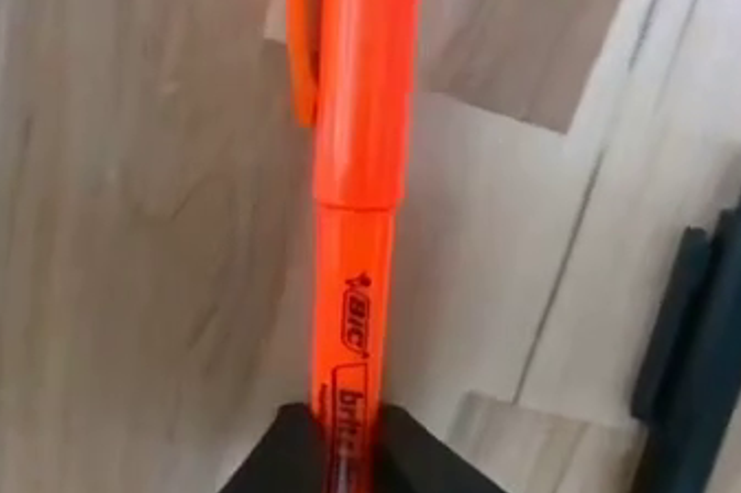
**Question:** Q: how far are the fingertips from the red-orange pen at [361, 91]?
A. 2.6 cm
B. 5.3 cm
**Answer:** B.

